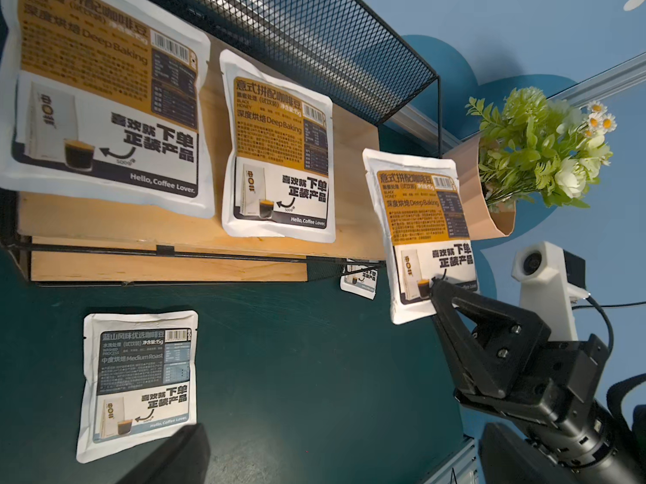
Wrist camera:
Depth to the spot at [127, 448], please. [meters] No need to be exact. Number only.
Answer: 0.28
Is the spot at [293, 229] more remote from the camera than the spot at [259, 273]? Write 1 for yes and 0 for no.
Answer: 0
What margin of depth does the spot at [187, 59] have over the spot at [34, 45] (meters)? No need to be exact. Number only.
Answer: 0.05
